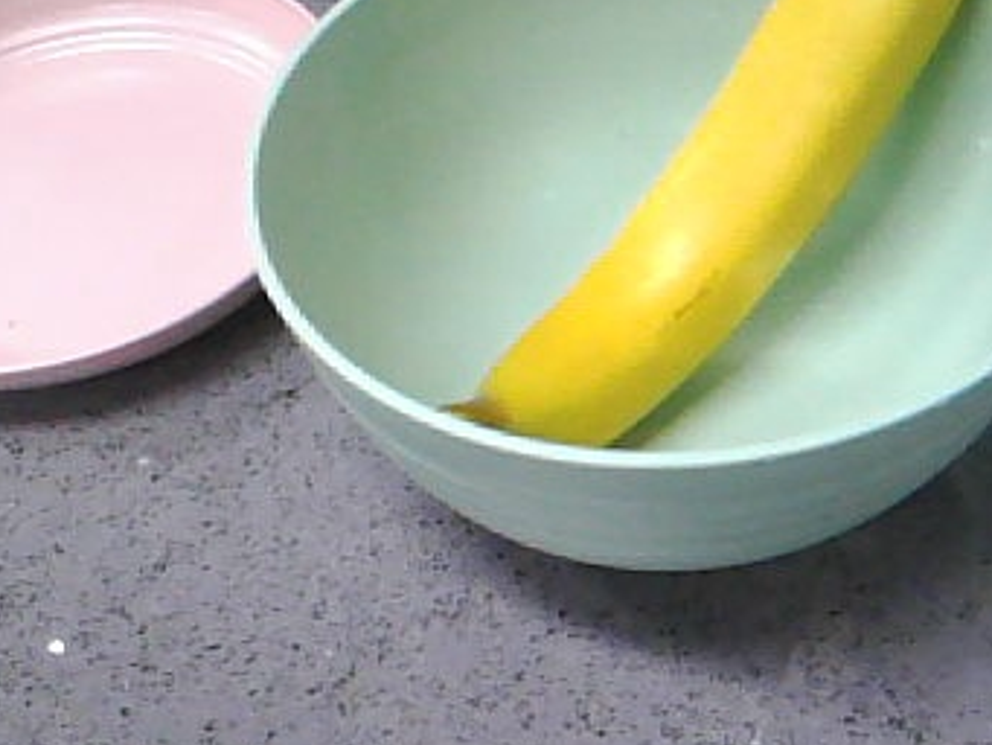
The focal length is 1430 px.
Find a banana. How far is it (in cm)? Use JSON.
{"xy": [818, 82], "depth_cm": 34.6}
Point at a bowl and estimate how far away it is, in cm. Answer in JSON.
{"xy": [469, 123], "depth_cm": 40.2}
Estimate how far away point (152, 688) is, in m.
0.367
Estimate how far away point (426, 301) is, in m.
0.390
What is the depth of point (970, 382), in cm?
27.1
